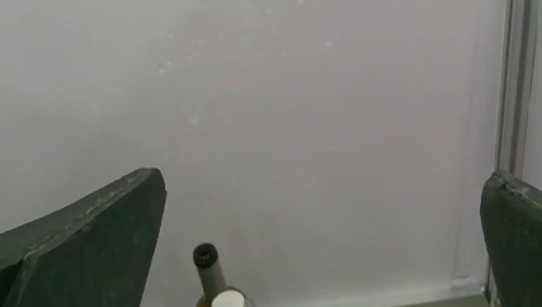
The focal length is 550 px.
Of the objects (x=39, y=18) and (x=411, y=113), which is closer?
(x=39, y=18)

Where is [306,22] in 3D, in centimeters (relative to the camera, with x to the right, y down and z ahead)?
(4.5, -16.2, 66.6)

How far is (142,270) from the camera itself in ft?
0.467

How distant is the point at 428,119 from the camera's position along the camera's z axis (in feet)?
2.439

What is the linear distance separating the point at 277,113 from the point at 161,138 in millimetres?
160

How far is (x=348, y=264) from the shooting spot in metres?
0.891

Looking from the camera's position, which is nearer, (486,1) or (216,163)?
(486,1)

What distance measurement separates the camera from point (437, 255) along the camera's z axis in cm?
88.6

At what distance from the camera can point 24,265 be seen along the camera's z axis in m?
0.089

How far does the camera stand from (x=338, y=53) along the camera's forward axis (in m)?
0.689

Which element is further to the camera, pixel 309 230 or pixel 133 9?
pixel 309 230

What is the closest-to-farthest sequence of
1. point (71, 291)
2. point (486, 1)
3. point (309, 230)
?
point (71, 291), point (486, 1), point (309, 230)

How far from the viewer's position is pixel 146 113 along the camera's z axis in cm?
73.7

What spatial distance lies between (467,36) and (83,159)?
538mm

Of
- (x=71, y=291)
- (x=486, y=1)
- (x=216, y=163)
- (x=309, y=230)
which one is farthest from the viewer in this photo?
(x=309, y=230)

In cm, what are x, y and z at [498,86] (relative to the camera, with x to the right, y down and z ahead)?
(30.9, -9.0, 71.3)

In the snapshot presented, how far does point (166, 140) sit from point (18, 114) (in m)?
0.188

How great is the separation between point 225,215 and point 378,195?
0.752 feet

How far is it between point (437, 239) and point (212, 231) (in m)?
0.352

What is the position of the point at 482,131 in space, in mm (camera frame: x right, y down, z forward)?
(301, -31, 752)

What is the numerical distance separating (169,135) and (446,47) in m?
0.384

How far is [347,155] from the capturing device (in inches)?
30.55

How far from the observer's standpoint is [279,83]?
28.06 inches
